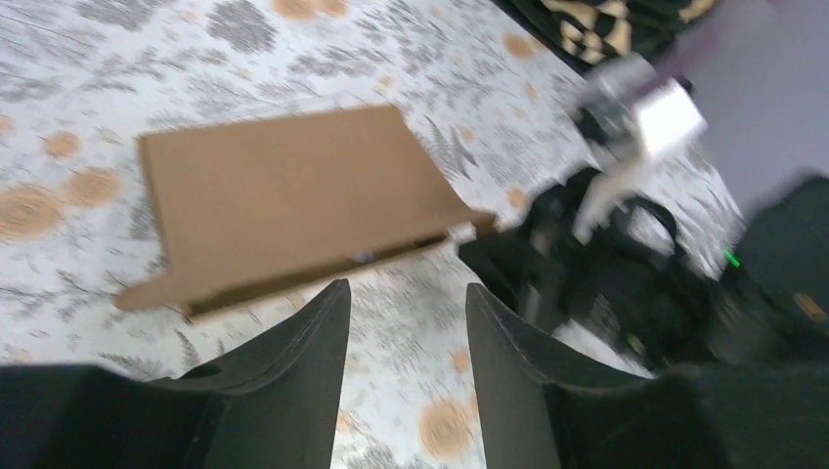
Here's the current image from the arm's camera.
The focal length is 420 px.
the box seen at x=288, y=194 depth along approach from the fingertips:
11.4 centimeters
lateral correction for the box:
left
